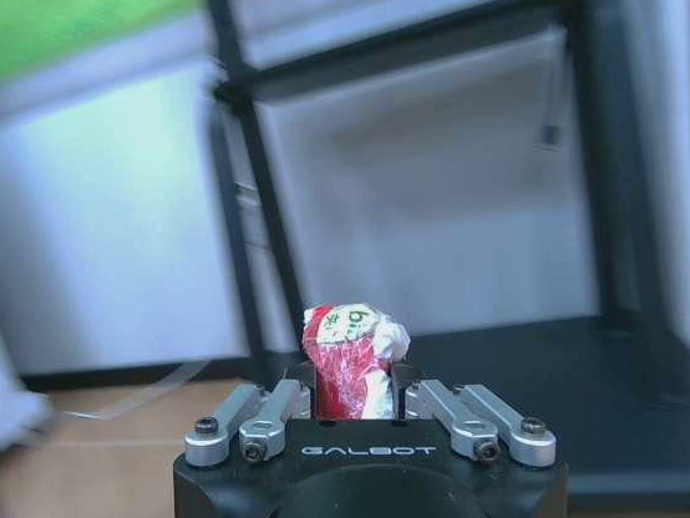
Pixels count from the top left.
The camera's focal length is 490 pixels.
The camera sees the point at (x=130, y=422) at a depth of 104.8 cm.
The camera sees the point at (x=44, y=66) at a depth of 103.2 cm.
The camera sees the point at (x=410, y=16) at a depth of 83.3 cm.
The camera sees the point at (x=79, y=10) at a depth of 97.8 cm.
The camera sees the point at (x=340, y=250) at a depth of 99.1 cm.
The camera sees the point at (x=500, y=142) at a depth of 86.6 cm.
